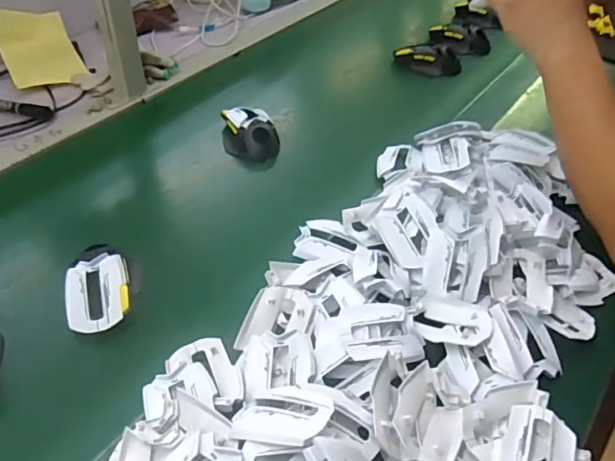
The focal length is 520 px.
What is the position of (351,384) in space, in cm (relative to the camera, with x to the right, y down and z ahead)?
(3.7, 13.3, 45.1)

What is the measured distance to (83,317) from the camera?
48.7cm

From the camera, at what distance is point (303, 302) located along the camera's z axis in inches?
19.50

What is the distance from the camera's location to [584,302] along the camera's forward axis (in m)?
0.548

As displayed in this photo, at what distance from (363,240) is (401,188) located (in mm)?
73

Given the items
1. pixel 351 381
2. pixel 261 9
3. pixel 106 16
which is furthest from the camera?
pixel 261 9

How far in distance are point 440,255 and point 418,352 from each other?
0.105 m

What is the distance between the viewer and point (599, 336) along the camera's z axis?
1.706 feet

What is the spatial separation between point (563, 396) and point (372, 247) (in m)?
0.227

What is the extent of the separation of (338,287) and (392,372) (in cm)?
10.0

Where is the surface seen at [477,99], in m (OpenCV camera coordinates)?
(0.279, -0.215, 0.875)

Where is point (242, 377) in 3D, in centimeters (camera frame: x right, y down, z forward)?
(-5.7, 13.0, 45.5)

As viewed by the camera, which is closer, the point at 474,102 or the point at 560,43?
the point at 560,43

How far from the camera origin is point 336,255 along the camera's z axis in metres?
0.567

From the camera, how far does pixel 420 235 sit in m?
0.548

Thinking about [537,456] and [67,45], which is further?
[67,45]

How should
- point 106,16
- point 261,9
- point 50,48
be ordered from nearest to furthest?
point 106,16
point 50,48
point 261,9

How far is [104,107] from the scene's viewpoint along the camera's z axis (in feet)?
2.496

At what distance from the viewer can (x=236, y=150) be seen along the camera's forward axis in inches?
27.77

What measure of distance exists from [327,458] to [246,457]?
0.059m

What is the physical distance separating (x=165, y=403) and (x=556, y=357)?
1.161 ft

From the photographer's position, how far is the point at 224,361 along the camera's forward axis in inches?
18.47

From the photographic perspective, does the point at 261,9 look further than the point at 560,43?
Yes
